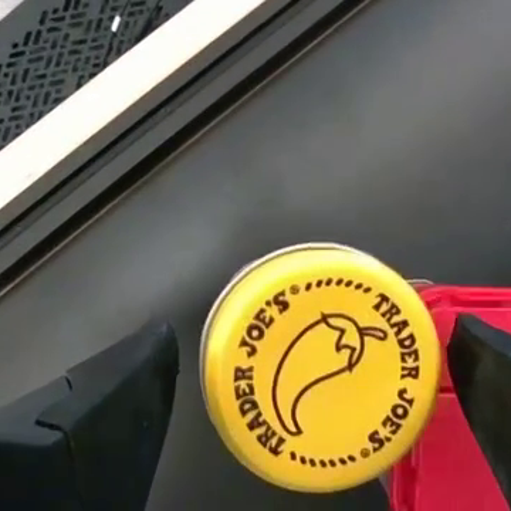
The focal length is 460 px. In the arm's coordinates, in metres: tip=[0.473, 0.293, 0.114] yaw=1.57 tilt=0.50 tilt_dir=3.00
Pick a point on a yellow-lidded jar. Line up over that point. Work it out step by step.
Yellow-lidded jar: pixel (320, 349)
Going straight down, the gripper lands at: (312, 340)
Gap right in the image ≈ -0.002 m
Gap up in the image ≈ -0.001 m
Image right, in the arm's axes = (cos(yaw), sin(yaw)) = (cos(1.57), sin(1.57)) = (0.001, 1.000)
Image up, in the arm's axes = (-sin(yaw), cos(yaw)) = (-1.000, 0.001)
Move = gap right * image right + gap up * image up = -0.002 * (0.001, 1.000) + (-0.001) * (-1.000, 0.001) = (0.001, -0.002) m
Goal = tip + move = (0.473, 0.293) + (0.001, -0.002) = (0.474, 0.291) m
Length of the move = sqrt(0.001^2 + (-0.002)^2) = 0.002 m
Lined up already (within 0.02 m)? 0.002 < 0.02, so yes
